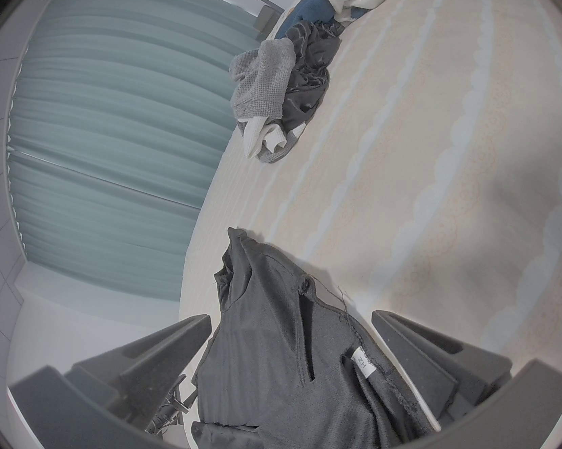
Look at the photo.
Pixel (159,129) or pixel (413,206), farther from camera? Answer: That's pixel (159,129).
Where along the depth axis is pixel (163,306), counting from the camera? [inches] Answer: About 82.0 inches.
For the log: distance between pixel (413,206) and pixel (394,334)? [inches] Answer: Looks like 3.1 inches.
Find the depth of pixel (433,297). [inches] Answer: Looks like 2.9 inches.
